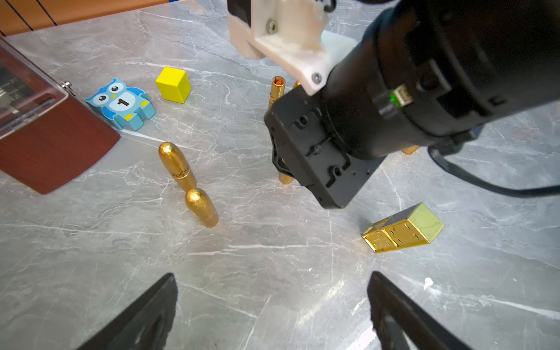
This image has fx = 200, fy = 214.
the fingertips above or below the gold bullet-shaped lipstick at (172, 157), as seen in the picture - below
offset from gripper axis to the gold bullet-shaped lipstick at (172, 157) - left by 8.7 cm, up by 2.2 cm
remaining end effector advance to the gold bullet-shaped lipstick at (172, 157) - 9.3 cm
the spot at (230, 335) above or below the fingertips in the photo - below
